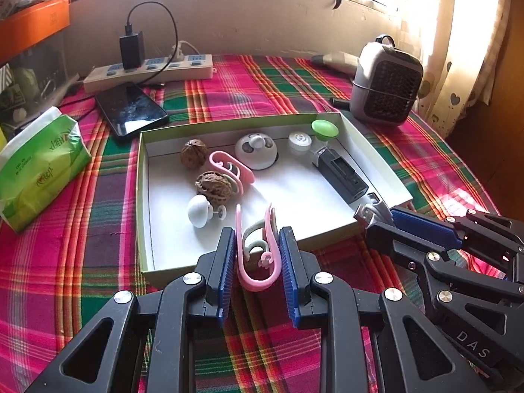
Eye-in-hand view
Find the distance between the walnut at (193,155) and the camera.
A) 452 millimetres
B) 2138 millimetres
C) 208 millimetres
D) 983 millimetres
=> C
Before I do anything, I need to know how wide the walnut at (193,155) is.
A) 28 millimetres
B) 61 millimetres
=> A
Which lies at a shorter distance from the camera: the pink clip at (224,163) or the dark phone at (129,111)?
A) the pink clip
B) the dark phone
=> A
